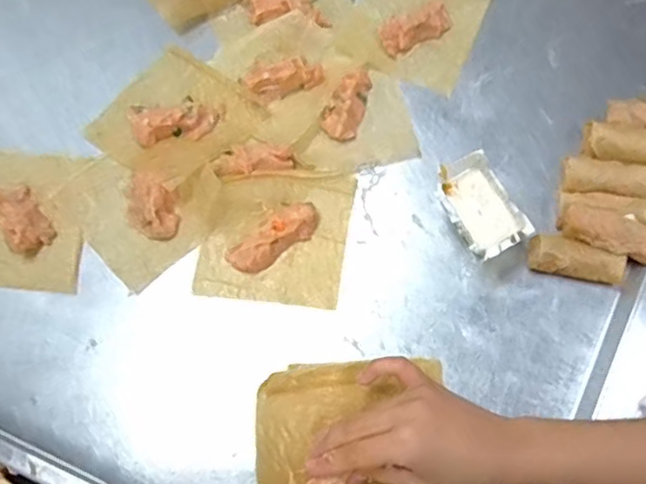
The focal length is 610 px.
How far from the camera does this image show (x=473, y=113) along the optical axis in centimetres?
52.3

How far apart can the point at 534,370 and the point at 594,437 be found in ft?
0.273

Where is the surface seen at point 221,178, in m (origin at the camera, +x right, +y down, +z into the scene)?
(-0.078, -0.050, 0.508)

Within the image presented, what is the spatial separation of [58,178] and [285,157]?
7.32 inches

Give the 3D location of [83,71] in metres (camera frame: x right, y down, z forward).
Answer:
(-0.204, -0.147, 0.576)

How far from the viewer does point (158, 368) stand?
478 mm

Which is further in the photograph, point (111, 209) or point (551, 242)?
point (111, 209)

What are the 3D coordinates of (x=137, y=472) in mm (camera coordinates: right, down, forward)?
(-129, 165, 453)

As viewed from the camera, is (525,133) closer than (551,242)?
No

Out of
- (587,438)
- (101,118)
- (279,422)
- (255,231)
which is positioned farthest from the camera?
(101,118)

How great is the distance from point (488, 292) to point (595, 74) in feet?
0.759

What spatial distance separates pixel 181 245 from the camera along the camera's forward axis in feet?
1.668

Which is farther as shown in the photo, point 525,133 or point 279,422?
point 525,133

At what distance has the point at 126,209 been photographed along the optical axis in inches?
20.65

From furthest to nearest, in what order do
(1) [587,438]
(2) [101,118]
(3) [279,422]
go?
(2) [101,118] → (3) [279,422] → (1) [587,438]

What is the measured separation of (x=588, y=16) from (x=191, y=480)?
51.9 cm

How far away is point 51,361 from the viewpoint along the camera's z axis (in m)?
0.485

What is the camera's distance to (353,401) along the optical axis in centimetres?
43.9

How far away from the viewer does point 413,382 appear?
40.5 cm

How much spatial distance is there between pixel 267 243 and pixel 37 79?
10.13 inches

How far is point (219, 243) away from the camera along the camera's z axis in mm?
505

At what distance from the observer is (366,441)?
388mm
